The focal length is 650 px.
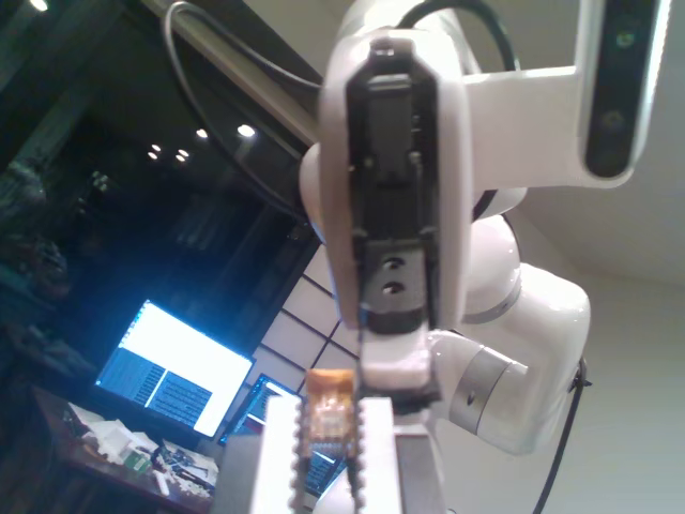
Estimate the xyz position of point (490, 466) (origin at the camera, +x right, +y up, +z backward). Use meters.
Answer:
(0.685, -0.952, -3.064)

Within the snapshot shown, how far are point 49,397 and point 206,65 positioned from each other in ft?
4.628

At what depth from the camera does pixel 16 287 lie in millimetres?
2661

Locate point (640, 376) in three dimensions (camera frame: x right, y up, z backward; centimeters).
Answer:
(138.8, -53.5, -308.0)

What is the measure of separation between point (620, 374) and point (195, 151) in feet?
7.394

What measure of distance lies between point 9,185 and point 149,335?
37.10 inches

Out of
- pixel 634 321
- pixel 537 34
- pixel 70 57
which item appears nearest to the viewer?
pixel 537 34

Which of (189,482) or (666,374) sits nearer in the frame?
(189,482)

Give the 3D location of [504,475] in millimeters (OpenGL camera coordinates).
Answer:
(734, -975, -2999)

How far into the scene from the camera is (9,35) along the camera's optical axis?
252.2 cm

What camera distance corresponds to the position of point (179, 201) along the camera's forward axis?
2910 millimetres

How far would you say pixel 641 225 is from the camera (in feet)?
9.577

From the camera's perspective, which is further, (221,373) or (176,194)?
(176,194)

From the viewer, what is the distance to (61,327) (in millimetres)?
2717

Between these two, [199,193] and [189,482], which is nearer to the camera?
[189,482]

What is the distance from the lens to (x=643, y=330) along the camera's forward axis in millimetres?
3218

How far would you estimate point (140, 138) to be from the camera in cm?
280.9

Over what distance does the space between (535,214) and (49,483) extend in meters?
2.478

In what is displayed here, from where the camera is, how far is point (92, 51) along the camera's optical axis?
2660 millimetres

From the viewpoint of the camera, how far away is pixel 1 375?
2.558m

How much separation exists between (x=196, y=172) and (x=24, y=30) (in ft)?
2.794

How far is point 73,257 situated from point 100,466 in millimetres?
1182

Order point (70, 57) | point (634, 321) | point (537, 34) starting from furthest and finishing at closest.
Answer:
point (634, 321) > point (70, 57) > point (537, 34)
